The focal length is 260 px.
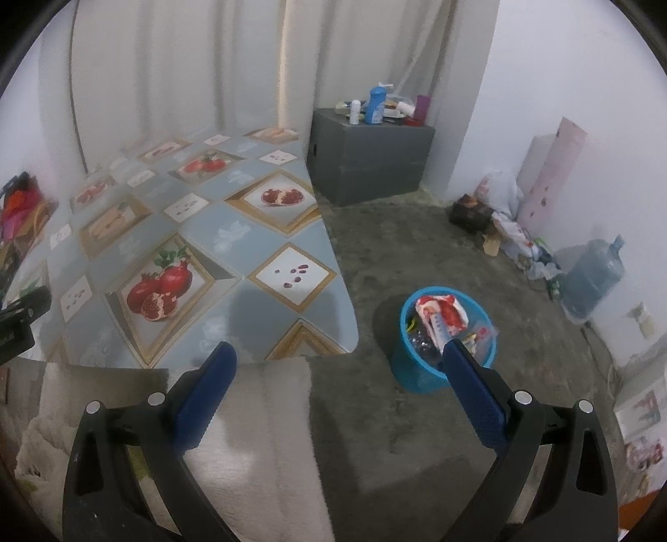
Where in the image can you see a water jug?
(593, 278)

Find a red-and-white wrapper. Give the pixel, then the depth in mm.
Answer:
[442, 313], 570 mm

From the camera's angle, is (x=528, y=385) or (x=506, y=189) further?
(x=506, y=189)

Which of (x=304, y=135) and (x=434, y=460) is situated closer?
(x=434, y=460)

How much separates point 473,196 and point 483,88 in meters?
0.622

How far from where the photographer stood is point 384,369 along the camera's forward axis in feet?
2.199

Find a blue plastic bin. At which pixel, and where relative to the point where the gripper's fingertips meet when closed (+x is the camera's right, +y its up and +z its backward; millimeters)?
(416, 371), offset (168, -177, -397)

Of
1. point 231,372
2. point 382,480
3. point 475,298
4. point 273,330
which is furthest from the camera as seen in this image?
point 475,298

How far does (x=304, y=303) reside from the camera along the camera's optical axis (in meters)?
0.242

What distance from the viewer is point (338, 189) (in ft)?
3.516

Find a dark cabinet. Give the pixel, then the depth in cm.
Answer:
(367,163), 102.9 cm

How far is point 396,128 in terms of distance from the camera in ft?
3.136

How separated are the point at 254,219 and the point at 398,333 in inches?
22.69

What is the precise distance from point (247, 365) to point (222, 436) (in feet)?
0.215

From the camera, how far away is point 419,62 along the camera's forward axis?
99.3 centimetres

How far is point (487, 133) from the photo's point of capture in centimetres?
101.1

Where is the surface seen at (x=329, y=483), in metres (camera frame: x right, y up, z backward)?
(-0.026, -0.487, -0.456)

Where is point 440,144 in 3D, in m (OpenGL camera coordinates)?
(0.534, 0.697, -1.167)

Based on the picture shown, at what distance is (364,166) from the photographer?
1.032 m

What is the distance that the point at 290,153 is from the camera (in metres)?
0.464

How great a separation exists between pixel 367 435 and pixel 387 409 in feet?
0.295
